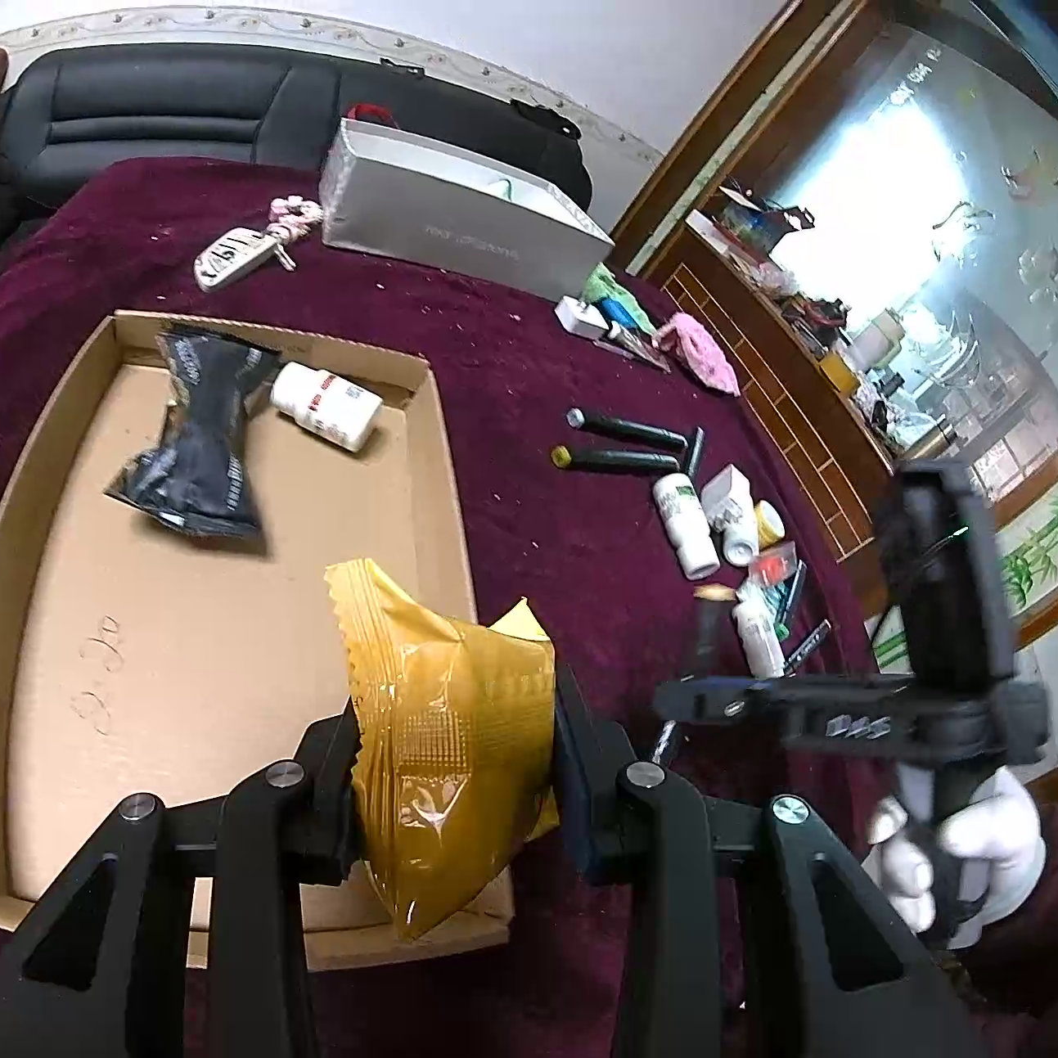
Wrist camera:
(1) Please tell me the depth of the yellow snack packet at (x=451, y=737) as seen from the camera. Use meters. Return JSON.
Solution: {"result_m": 0.072}
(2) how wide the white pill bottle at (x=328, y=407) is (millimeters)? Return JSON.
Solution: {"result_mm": 35}
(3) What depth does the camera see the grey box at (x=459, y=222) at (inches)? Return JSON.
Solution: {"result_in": 15.6}
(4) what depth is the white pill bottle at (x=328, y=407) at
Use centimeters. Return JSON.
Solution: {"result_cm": 25.3}
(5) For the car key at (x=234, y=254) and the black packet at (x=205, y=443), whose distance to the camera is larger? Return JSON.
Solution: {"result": "car key"}
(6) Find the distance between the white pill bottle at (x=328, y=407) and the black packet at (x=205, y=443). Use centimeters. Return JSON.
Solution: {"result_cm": 7.4}
